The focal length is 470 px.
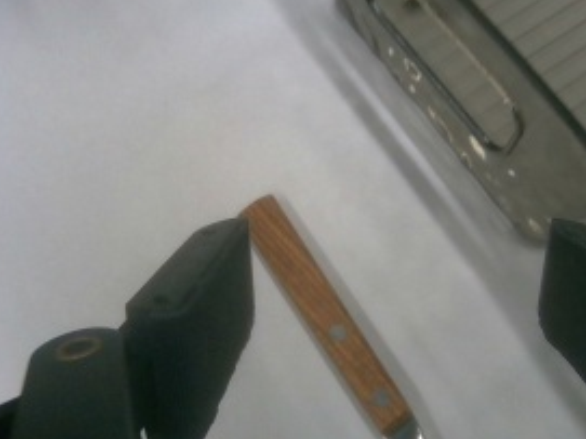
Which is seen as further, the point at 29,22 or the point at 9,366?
the point at 29,22

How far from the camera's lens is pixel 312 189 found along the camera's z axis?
0.647 ft

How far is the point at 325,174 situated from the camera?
19.8cm

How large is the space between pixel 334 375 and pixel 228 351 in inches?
3.95

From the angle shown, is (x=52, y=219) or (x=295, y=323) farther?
(x=52, y=219)

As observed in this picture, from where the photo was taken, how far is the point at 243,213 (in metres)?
0.189

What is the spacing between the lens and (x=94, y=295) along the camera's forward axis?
20.1cm

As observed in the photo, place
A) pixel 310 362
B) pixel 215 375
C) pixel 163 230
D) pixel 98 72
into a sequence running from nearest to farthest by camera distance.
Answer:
pixel 215 375
pixel 310 362
pixel 163 230
pixel 98 72

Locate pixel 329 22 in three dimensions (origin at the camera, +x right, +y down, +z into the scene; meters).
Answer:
(0.017, -0.092, 0.217)

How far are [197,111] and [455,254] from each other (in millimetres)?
128

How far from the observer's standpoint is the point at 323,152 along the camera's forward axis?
201 mm

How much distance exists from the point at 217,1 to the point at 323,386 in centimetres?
18.2

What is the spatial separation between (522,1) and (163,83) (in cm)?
16.9

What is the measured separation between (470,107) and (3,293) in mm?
208

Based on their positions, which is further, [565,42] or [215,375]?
[565,42]

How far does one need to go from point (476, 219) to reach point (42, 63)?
0.212 m

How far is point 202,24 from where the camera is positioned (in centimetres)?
22.8

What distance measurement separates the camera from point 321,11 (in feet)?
0.721

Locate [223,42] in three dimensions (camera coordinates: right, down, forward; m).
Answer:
(-0.031, -0.083, 0.224)

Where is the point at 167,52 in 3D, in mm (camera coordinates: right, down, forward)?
(-57, -78, 227)

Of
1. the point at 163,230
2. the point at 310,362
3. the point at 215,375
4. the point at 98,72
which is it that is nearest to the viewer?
the point at 215,375

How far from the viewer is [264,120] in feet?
0.687

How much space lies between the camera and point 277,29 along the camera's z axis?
0.221 metres
